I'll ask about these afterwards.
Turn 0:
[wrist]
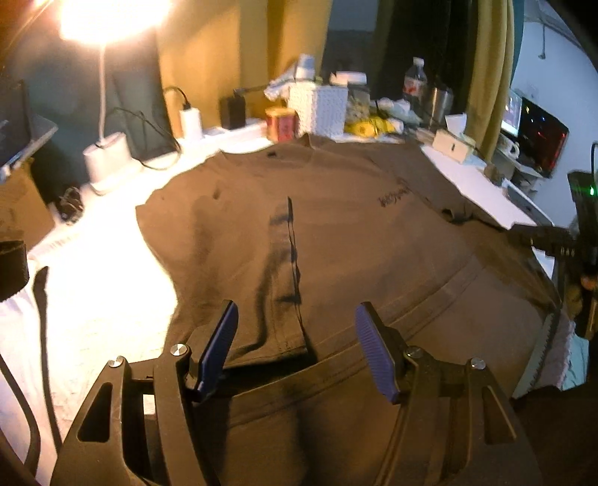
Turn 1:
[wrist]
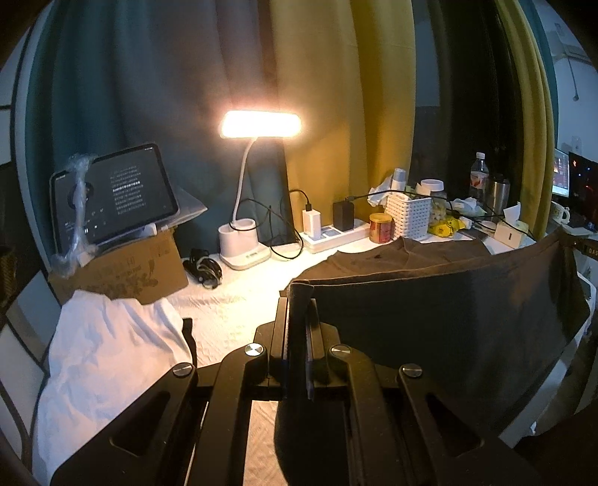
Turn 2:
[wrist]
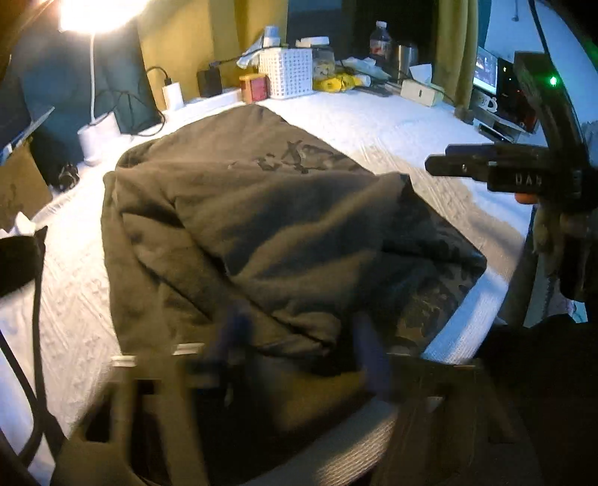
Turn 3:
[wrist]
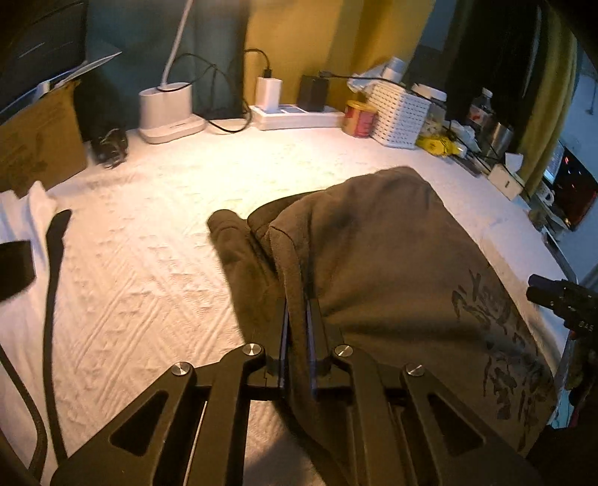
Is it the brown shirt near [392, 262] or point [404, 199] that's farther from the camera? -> point [404, 199]
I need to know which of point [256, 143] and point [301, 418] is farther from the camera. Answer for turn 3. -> point [256, 143]
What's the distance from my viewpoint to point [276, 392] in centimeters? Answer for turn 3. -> 6.4
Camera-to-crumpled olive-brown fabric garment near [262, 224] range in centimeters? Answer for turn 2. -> 12.4
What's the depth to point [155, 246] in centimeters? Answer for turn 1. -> 34.1
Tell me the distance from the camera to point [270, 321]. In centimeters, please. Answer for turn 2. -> 11.0
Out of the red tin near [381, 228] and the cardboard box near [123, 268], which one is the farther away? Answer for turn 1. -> red tin
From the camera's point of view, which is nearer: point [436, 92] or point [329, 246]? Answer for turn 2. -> point [329, 246]
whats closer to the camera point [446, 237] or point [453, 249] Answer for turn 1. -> point [453, 249]
